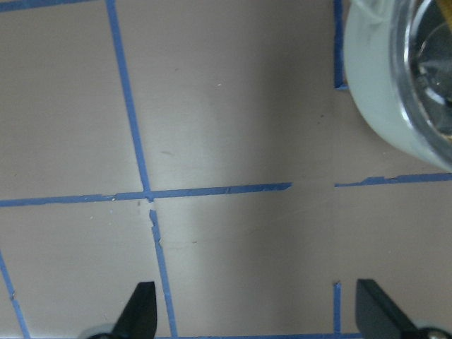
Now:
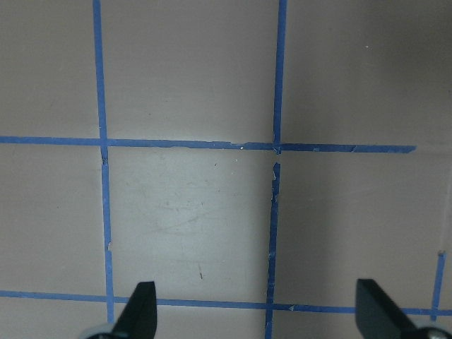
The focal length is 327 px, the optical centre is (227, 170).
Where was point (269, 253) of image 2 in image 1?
[164, 294]
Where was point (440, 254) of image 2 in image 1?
[335, 284]
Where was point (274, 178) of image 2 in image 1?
[152, 224]
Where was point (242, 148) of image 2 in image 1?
[114, 199]
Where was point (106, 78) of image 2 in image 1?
out of view
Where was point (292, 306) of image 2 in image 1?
[196, 338]
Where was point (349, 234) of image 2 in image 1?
[238, 271]
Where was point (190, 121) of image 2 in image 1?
[56, 178]
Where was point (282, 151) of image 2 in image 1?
[155, 199]
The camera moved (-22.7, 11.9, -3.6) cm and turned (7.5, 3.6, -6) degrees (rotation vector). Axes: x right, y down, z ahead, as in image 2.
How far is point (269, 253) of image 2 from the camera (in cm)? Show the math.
Same point in image 1: (164, 294)
Lens distortion: small
Without the rotation = (164, 294) rotated by (-7.5, -3.6, 6) degrees = (122, 339)
Shift in x = 122 - 269 = -147 px
Pixels from centre = 122 - 227 = -105 px
Depth = (focal length * move right - pixels from centre * move ahead) / shift = (327 * (-22.7) - (-105) * (-3.6)) / (-147) = (-7422.9 - 378) / (-147) = -7800.9 / (-147) = 53.1 cm
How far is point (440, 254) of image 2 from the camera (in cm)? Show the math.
Same point in image 1: (335, 284)
Lens distortion: small
Without the rotation = (335, 284) rotated by (-7.5, -3.6, 6) degrees = (303, 342)
Shift in x = 303 - 440 = -137 px
Pixels from centre = 303 - 227 = 76 px
Depth = (focal length * move right - pixels from centre * move ahead) / shift = (327 * (-22.7) - 76 * (-3.6)) / (-137) = (-7422.9 - (-273.6)) / (-137) = -7149.3 / (-137) = 52.2 cm
